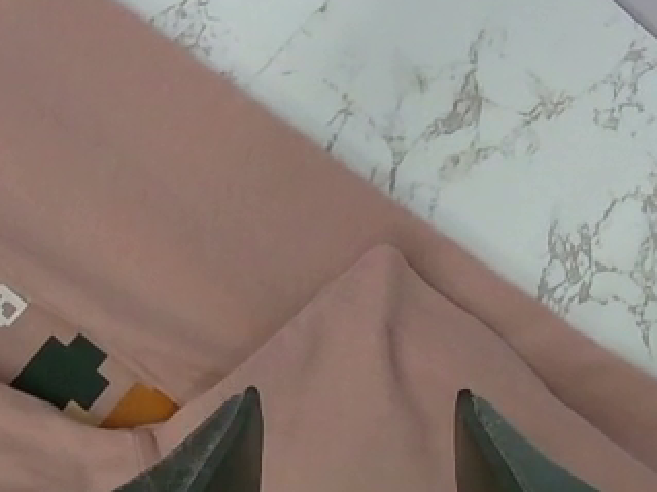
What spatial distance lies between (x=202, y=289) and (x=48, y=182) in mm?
70

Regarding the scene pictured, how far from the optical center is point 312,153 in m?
0.323

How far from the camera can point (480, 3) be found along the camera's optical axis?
345 millimetres

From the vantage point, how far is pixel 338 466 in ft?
0.997

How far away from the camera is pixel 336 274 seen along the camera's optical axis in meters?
0.315

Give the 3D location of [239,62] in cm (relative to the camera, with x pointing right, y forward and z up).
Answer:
(-3.5, 33.1, 7.3)

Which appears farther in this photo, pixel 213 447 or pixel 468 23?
pixel 468 23

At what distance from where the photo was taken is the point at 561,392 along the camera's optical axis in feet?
1.043

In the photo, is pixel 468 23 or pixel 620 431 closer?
pixel 620 431

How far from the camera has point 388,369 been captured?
0.310 meters

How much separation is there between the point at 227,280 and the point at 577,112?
163mm

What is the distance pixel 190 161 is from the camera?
1.039ft

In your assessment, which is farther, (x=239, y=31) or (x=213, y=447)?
(x=239, y=31)

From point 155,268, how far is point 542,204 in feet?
0.518

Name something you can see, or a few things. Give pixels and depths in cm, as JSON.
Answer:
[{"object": "chest graphic", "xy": [50, 355], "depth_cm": 30.2}]

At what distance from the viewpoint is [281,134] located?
12.71 inches

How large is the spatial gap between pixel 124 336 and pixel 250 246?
5.8cm

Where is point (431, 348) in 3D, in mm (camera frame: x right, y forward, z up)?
(40, 310, -40)
